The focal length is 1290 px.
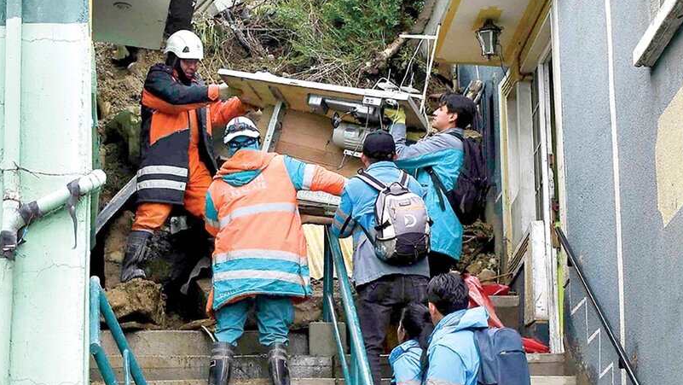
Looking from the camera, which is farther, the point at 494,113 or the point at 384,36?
the point at 384,36

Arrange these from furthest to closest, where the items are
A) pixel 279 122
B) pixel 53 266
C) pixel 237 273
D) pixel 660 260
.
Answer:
pixel 279 122 → pixel 237 273 → pixel 660 260 → pixel 53 266

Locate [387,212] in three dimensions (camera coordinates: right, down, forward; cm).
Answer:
(27, 12, 766)

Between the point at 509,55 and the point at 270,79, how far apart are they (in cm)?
260

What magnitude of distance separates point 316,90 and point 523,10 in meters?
1.91

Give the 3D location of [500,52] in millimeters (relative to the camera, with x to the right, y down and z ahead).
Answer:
(1325, -1162, 10719)

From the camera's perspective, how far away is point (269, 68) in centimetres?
1443

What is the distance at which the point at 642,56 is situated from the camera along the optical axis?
669 cm

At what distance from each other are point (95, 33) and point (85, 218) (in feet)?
13.5

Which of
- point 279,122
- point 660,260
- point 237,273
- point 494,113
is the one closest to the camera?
point 660,260

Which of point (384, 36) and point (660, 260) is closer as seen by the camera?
point (660, 260)

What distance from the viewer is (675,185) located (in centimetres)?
624

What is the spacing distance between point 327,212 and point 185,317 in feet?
5.16

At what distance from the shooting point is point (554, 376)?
329 inches

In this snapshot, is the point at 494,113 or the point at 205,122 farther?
the point at 494,113

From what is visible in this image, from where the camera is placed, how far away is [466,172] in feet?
29.3

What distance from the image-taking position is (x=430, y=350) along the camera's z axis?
6.05 metres

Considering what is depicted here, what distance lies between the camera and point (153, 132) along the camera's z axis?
954 cm

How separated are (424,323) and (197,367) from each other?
72.3 inches

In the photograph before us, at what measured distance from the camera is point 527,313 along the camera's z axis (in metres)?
9.40

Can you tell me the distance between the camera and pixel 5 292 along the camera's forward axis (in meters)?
5.37

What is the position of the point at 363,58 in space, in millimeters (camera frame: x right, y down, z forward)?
(236, -1423, 13731)

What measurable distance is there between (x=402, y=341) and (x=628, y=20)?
2232 mm
